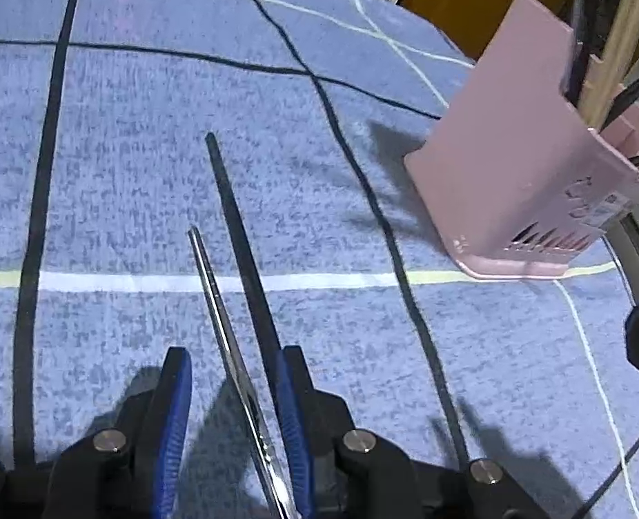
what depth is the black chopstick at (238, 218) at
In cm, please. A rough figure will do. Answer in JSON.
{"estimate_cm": 18}

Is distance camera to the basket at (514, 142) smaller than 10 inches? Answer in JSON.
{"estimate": true}

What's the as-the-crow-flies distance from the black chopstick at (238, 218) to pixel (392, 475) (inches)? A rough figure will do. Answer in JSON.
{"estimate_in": 5}

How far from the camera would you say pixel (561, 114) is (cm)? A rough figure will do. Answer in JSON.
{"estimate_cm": 17}

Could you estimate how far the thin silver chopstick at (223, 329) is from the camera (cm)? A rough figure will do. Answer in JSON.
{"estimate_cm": 15}

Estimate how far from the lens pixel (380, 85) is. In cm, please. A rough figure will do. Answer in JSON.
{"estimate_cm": 33}

